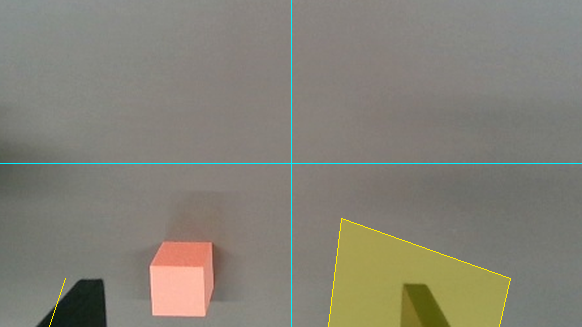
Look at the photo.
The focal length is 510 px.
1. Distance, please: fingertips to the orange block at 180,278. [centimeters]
42.8 centimeters
